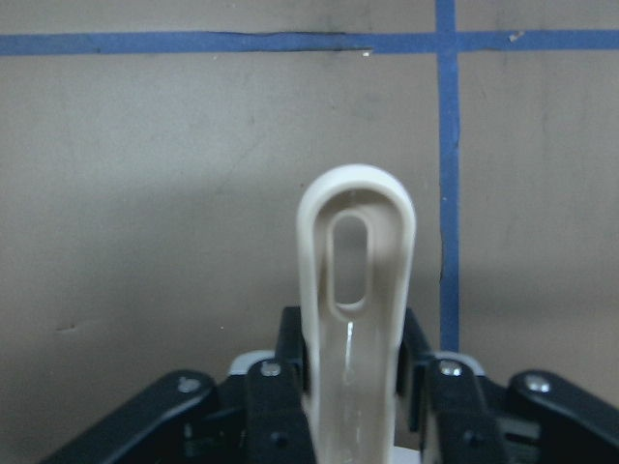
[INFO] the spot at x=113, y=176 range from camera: 22.6 cm
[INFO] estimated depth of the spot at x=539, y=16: 23.0 cm
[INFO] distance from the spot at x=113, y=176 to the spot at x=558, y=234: 23.1 cm
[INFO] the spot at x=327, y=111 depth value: 22.8 cm
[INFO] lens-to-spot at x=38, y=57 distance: 22.5 cm
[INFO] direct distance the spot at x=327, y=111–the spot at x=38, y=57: 14.8 cm
